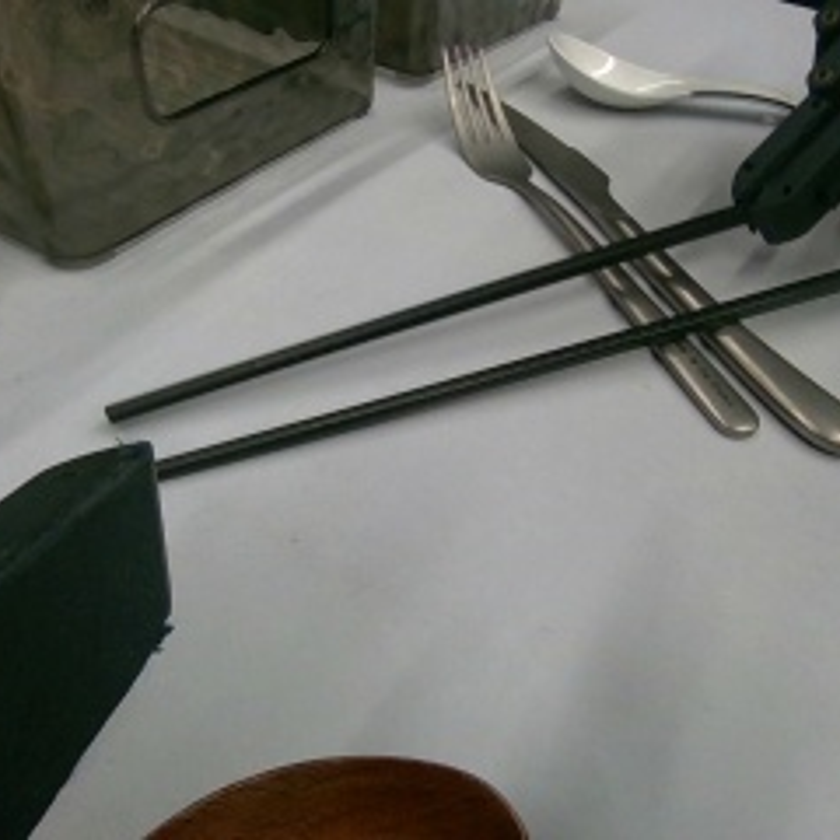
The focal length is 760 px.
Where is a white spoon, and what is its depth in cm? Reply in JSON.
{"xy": [617, 82], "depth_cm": 32.4}
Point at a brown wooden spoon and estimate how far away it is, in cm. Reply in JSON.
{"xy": [358, 796], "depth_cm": 11.5}
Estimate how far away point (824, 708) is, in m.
0.149
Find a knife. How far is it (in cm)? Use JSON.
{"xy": [803, 404], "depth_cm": 20.4}
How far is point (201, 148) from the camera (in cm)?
23.0
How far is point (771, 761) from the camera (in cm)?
14.0
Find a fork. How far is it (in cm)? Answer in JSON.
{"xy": [495, 155], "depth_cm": 28.1}
